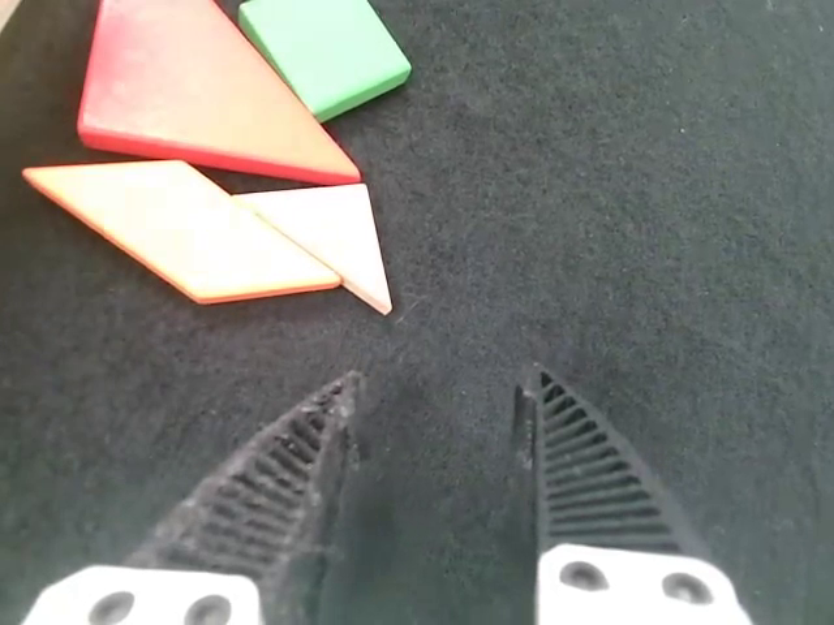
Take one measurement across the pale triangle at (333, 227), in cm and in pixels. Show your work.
Physical span ≈ 2.3 cm
Edge pixels: (312, 254), (367, 186)
Apparent span = sqrt((367 - 312)^2 + (254 - 186)^2) = 87 px
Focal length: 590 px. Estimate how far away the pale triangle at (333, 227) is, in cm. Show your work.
Depth = focal length * physical span / apparent span = 590 * 2.3 / 87 = 15.6 cm
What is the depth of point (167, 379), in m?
0.135
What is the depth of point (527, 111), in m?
0.179
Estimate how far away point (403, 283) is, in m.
0.156
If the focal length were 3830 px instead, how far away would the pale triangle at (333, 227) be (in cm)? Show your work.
Depth = focal length * physical span / apparent span = 3830 * 2.3 / 87 = 101.3 cm
